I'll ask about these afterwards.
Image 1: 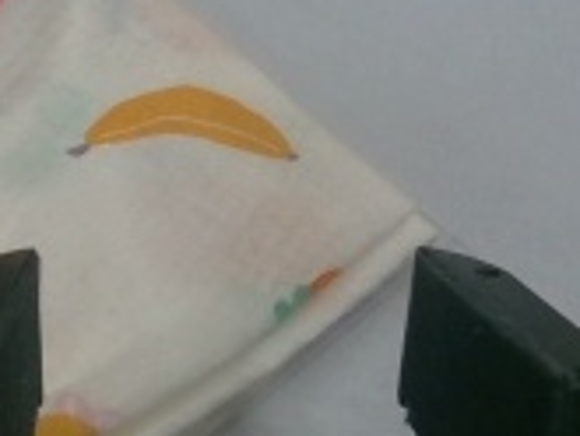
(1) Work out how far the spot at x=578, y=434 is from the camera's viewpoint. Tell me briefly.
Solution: It's roughly 7.3 cm from the lens.
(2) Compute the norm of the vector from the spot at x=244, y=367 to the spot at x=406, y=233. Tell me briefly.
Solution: 4.5 cm
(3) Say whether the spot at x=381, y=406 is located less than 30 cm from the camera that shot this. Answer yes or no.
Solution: yes
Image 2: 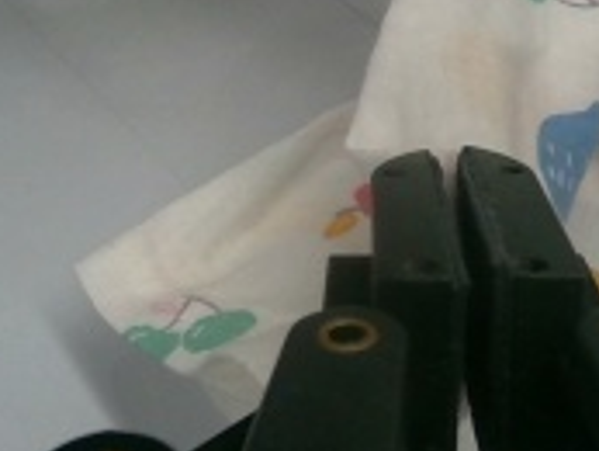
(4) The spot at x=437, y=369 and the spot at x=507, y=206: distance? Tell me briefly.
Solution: About 2.3 cm apart.
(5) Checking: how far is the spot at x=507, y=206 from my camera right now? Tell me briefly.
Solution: Approximately 9.0 cm.
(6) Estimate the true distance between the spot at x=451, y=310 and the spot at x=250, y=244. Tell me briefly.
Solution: approx 13.8 cm
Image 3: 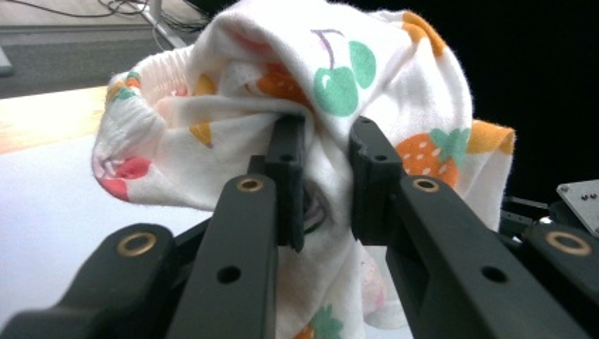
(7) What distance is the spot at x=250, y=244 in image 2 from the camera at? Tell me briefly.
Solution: The depth is 21.3 cm.
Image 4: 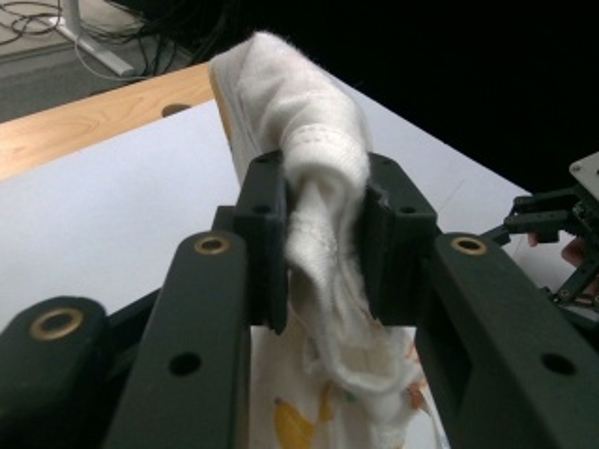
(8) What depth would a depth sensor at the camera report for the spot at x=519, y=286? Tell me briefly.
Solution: 6.8 cm, roughly.
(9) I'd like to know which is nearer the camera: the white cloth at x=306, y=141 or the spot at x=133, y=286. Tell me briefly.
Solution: I'd say the white cloth at x=306, y=141.
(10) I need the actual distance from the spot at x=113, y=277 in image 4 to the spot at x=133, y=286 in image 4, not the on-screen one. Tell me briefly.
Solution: It comes to 1.8 cm.
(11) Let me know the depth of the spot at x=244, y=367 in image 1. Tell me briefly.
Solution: It's about 14.5 cm away.
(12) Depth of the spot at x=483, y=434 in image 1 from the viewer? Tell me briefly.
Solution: 8.4 cm or so.
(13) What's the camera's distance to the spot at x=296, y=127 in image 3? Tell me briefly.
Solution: Its depth is about 9.9 cm.
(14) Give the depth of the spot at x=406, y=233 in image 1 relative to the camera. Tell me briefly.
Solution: Close to 16.5 cm.
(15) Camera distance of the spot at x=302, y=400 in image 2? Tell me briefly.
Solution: That's 6.4 cm.
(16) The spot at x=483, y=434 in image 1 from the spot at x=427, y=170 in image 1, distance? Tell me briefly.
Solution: 10.8 cm or so.
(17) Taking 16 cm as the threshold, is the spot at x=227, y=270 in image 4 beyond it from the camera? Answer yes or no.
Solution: no
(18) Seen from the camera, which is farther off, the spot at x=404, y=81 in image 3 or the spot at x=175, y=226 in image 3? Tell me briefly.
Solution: It's the spot at x=175, y=226 in image 3.
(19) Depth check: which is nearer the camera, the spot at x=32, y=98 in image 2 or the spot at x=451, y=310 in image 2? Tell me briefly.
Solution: That would be the spot at x=451, y=310 in image 2.
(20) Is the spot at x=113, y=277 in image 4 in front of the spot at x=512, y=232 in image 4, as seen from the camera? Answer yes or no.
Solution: yes
